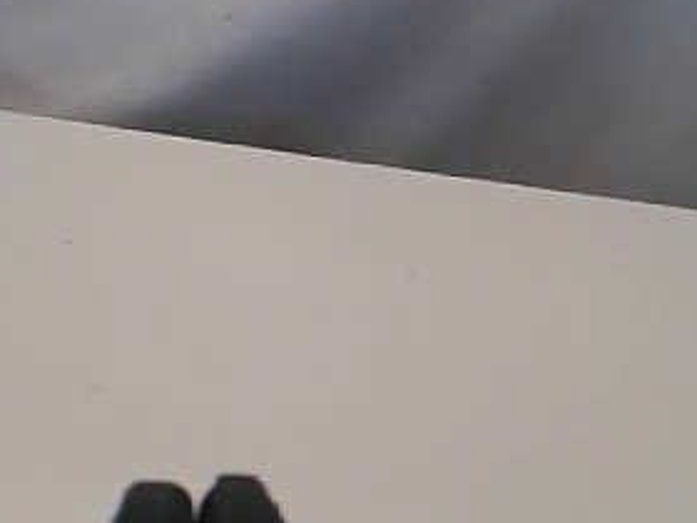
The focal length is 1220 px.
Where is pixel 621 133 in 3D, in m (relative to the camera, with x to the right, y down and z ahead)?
(0.188, -0.089, 0.895)

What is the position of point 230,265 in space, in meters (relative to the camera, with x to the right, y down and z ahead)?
(-0.055, 0.002, 0.574)

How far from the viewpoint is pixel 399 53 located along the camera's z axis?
0.85 metres

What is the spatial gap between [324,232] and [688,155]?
1.267 ft

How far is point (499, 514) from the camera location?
44.4 centimetres

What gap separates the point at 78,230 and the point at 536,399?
0.744ft

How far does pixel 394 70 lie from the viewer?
85.5 cm

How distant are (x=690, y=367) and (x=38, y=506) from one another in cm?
29.9

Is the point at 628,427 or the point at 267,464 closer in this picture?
the point at 267,464

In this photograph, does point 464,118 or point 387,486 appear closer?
point 387,486

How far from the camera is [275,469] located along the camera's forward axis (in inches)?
17.42

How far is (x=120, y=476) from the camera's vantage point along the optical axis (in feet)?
1.39

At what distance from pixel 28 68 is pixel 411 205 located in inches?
13.28

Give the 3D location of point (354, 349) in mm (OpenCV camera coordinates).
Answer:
(3, 38, 525)

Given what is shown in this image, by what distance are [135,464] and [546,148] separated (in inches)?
20.98

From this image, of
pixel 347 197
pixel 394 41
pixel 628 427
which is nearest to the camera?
pixel 628 427

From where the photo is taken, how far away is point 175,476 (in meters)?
0.43

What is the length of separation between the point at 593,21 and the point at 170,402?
1.630ft

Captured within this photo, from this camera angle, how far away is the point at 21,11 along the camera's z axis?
0.83 meters

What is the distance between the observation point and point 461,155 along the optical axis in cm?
89.1

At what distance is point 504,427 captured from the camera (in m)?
0.49

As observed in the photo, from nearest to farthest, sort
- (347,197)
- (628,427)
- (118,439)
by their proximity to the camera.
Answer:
(118,439) < (628,427) < (347,197)

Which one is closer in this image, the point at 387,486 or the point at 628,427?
the point at 387,486
